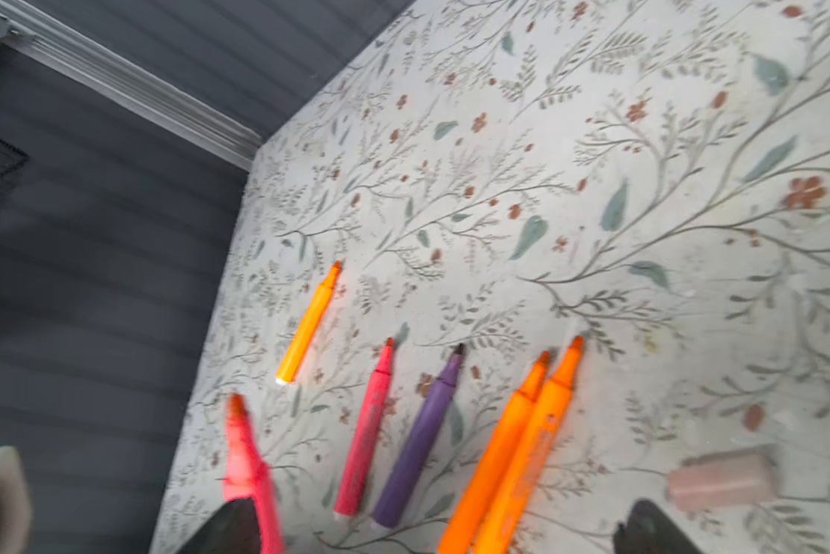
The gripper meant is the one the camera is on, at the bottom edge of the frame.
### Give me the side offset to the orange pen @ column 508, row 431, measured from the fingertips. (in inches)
1.6 inches to the right

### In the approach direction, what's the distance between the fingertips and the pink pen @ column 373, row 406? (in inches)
About 8.6 inches

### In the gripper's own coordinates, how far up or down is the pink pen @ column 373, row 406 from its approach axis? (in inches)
7.1 inches down

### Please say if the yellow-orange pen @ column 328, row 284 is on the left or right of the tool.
Left

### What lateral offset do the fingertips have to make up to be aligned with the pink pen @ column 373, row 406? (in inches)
1.8 inches to the left

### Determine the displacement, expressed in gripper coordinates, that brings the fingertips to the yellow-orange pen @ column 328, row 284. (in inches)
4.0 inches to the left, then 6.5 inches down, then 14.0 inches forward

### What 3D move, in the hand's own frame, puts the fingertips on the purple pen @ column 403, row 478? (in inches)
0.8 inches to the left, then 7.2 inches down, then 6.4 inches forward

